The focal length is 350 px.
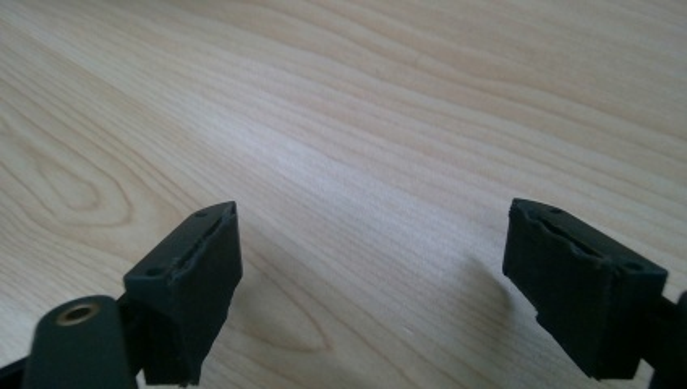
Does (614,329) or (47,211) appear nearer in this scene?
(614,329)

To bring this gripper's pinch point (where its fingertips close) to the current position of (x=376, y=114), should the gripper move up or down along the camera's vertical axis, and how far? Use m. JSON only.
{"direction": "up", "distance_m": 0.038}

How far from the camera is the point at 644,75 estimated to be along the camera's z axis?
5.91 inches

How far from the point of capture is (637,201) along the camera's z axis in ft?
0.392

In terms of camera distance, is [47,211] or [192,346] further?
[47,211]

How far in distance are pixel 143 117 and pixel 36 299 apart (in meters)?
0.071

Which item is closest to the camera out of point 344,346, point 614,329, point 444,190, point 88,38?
point 614,329

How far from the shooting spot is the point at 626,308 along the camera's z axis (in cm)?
5.9

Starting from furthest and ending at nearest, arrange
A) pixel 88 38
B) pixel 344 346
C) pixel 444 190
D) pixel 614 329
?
pixel 88 38 > pixel 444 190 > pixel 344 346 > pixel 614 329

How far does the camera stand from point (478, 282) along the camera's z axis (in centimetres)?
10.5

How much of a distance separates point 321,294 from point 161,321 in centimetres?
5.0

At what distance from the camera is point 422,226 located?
11.5 cm

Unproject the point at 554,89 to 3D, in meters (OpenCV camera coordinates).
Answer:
(0.088, -0.043, 0.145)

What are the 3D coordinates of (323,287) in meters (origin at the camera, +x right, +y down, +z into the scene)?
(-0.006, 0.028, 0.104)

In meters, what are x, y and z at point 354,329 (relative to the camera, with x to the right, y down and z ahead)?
(0.003, 0.038, 0.098)

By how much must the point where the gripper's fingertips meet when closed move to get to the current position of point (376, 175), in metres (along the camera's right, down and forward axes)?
(0.003, -0.013, 0.011)

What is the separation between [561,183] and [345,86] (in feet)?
0.291

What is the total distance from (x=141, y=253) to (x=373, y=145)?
0.279 feet

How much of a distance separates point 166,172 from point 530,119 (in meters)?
0.138

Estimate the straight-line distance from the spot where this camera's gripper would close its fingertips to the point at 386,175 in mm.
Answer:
18

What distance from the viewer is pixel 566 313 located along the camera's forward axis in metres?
0.069

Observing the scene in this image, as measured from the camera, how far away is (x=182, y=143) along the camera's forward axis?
13.0 cm

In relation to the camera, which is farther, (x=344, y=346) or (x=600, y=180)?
(x=600, y=180)

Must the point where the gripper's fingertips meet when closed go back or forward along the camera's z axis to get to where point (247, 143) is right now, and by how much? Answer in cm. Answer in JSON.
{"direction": "forward", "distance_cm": 1.8}

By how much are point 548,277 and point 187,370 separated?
0.074m

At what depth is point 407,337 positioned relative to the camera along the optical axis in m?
0.098

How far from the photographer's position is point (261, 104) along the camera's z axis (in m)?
0.140
